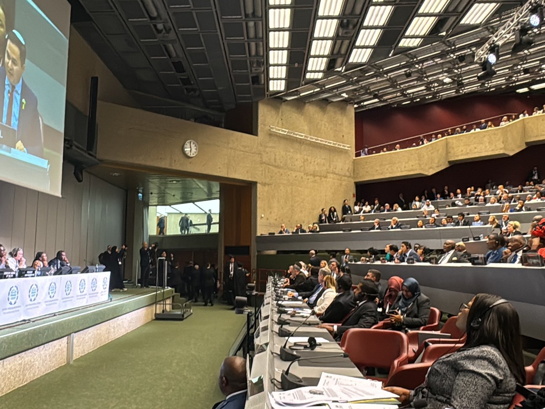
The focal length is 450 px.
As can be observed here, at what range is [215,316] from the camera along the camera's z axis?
10.5m

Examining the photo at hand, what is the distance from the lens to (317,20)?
33.4 feet

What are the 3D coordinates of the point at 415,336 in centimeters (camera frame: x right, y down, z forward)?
(110, 101, 342)

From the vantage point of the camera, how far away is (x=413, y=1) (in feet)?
30.3

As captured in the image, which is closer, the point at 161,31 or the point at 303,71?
the point at 161,31

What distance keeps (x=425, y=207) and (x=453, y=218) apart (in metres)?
2.46

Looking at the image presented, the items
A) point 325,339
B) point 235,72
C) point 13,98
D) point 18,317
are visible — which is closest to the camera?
point 325,339

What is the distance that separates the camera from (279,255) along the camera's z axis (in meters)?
14.6

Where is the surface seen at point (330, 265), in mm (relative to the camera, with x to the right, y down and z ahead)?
(1047, 1081, 8029)

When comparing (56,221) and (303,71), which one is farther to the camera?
(303,71)

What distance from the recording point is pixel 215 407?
1.98m

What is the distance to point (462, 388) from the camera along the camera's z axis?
154 centimetres

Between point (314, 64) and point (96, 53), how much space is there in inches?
233

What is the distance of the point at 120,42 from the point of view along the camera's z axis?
11109mm

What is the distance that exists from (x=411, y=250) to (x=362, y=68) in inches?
313

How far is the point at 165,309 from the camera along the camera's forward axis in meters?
10.9

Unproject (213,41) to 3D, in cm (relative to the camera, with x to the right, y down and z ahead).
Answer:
(-143, -396, 1097)

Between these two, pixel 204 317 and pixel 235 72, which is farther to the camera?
pixel 235 72

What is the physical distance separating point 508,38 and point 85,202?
11569mm

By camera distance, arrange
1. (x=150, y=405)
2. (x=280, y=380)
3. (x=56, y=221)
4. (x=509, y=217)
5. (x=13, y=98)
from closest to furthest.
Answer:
(x=280, y=380) → (x=150, y=405) → (x=13, y=98) → (x=509, y=217) → (x=56, y=221)

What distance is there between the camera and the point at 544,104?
18970 mm

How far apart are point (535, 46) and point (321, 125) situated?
7.60 meters

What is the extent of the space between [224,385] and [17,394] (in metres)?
3.58
